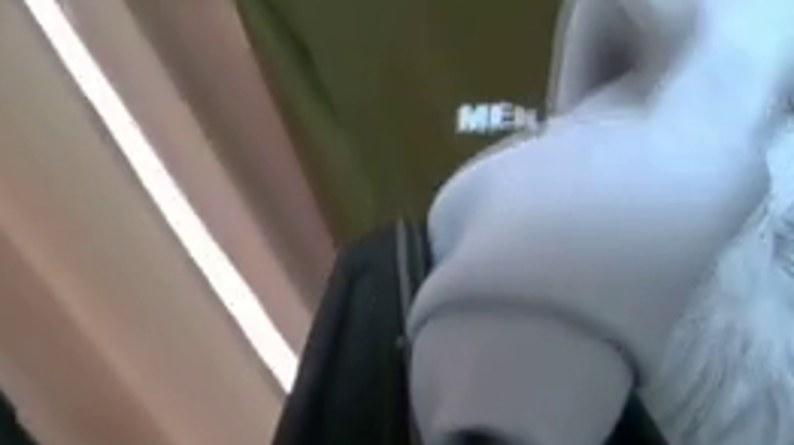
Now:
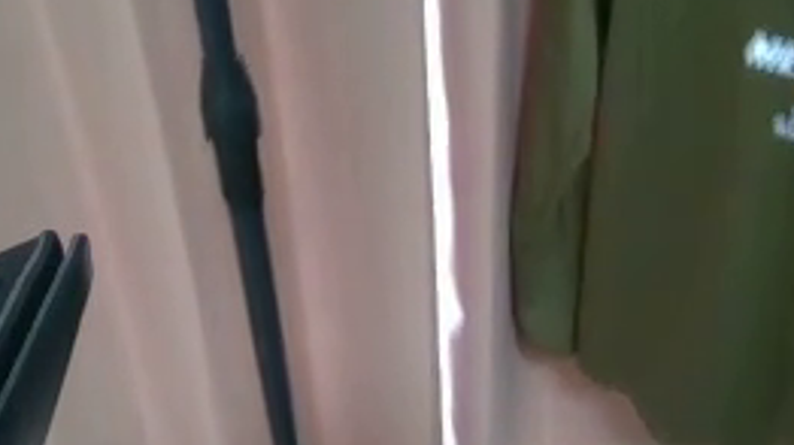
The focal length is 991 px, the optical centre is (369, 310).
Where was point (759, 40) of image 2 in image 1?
[465, 110]
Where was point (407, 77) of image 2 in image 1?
[179, 264]
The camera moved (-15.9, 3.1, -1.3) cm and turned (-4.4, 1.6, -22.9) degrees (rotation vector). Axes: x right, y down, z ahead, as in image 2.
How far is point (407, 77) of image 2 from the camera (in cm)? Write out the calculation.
Same point in image 1: (179, 264)
Lens distortion: small
Without the rotation = (179, 264) rotated by (4.4, -1.6, 22.9) degrees = (198, 112)
Shift in x = 198 − 407 = -209 px
Pixels from centre = 198 − 369 = -171 px
Depth = (focal length × move right − pixels from centre × move ahead) ÷ shift = (991 × (-15.9) − (-171) × (-1.3)) ÷ (-209) = (-15756.9 − 222.3) ÷ (-209) = -15979.2 ÷ (-209) = 76.5 cm
